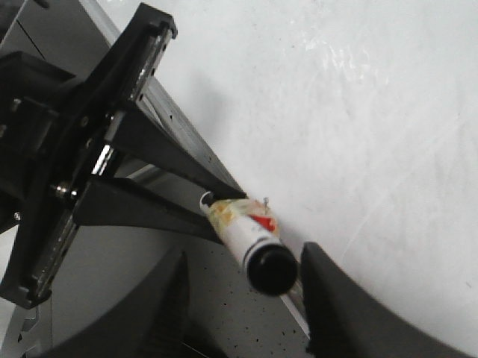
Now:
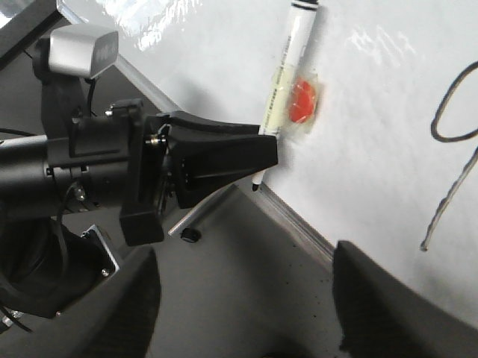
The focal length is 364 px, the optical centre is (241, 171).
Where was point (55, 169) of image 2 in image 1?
moved
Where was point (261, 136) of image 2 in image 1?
moved
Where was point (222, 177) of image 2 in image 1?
moved
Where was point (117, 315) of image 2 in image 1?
on the gripper
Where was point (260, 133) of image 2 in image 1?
moved
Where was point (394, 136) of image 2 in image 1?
[355, 129]
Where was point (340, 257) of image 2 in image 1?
on the gripper
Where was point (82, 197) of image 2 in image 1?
moved
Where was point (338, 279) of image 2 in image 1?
on the gripper
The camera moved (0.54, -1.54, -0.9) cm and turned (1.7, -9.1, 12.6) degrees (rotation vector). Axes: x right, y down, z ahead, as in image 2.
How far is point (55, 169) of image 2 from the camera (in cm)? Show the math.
Match in image 1: it moved, so can't triangulate
Depth by eye ≈ 22.1 cm
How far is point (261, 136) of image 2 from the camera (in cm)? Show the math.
Match in image 1: it moved, so can't triangulate
Depth by eye ≈ 24.4 cm
